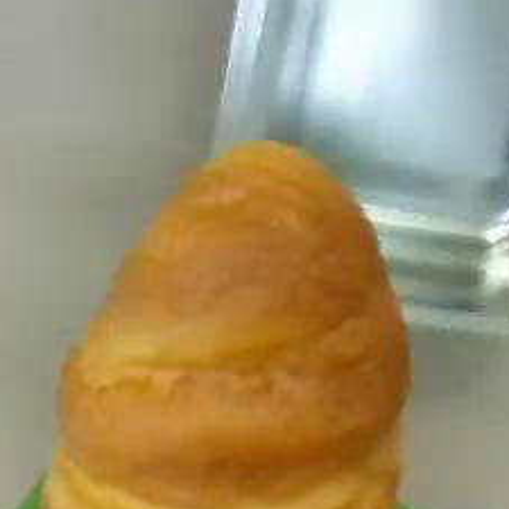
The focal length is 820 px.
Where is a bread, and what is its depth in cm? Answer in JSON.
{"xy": [229, 467], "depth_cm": 8.6}
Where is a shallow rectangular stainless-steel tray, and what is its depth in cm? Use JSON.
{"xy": [473, 3], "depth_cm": 24.0}
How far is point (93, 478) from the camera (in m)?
0.09
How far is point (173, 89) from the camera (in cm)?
25.3
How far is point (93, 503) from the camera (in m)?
0.09
